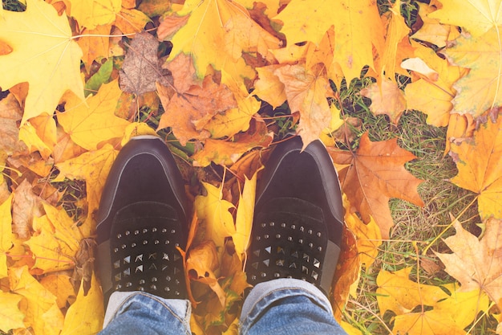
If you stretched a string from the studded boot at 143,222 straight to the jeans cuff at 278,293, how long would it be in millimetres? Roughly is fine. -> Around 175 mm.
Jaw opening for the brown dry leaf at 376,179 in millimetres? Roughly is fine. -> About 101 mm, judging by the image.
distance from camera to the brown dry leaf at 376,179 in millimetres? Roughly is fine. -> The camera is 643 mm from the brown dry leaf at 376,179.
